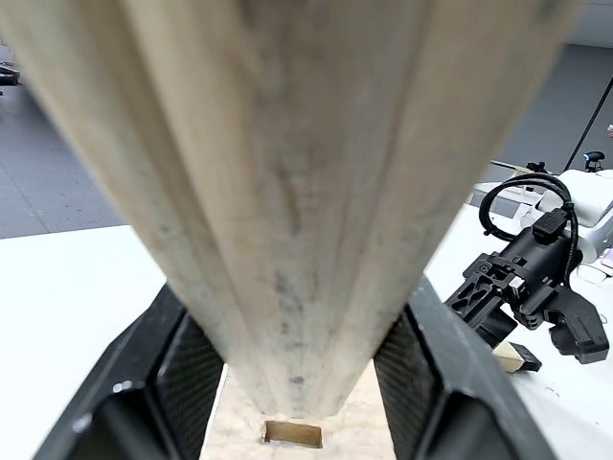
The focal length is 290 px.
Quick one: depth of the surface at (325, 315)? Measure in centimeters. 5.6cm
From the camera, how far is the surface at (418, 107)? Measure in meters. 0.031m
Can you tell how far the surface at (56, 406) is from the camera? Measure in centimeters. 18.1cm
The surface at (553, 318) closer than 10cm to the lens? no
